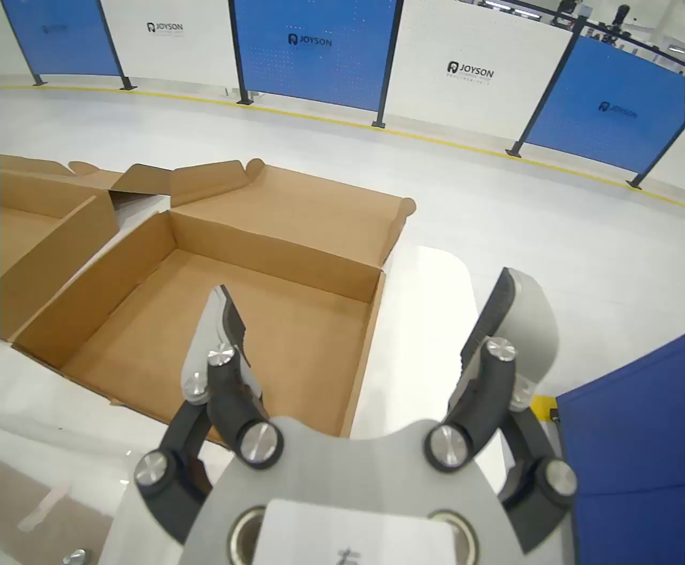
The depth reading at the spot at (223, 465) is 0.7 ft.
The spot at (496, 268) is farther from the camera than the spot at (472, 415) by 4.7 ft.
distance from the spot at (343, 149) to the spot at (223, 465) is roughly 8.0 ft
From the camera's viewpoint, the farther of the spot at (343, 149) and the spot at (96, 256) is the spot at (343, 149).
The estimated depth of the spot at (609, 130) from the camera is 7.5 ft.
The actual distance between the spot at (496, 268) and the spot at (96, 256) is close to 5.5 ft.
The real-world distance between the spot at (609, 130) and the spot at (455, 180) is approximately 5.4 ft.
